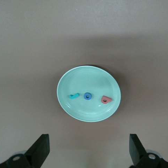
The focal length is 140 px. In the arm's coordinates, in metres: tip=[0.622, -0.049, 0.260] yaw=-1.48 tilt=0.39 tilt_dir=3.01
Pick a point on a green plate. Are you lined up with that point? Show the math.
Green plate: at (64, 105)
Going straight down, the gripper lands at: (101, 69)
Offset right in the image ~ -0.124 m
Offset up in the image ~ -0.125 m
Image right, in the arm's axes = (cos(yaw), sin(yaw)) = (cos(-1.48), sin(-1.48)) = (0.091, -0.996)
Image up, in the arm's axes = (-sin(yaw), cos(yaw)) = (0.996, 0.091)
Move = offset right * image right + offset up * image up = -0.124 * (0.091, -0.996) + (-0.125) * (0.996, 0.091) = (-0.136, 0.112) m
New position = tip + move = (0.622, -0.049) + (-0.136, 0.112) = (0.486, 0.063) m
Distance to move = sqrt((-0.136)**2 + 0.112**2) = 0.176 m
Lined up (within 0.02 m)? 0.176 >= 0.02, so no
